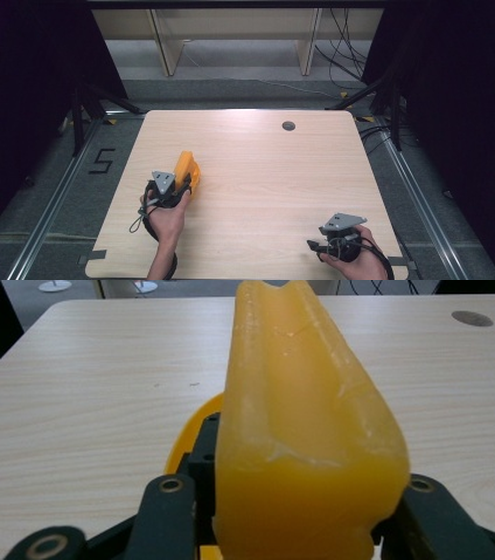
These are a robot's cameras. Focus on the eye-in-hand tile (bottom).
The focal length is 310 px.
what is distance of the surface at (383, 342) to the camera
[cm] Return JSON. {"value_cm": 34.9}
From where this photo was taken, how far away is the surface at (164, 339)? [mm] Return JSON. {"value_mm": 332}
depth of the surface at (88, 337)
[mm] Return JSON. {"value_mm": 331}
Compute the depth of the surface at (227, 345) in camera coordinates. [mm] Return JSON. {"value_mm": 328}
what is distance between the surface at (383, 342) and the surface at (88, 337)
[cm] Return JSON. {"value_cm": 33.2}
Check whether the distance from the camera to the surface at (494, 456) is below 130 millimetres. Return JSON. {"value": false}
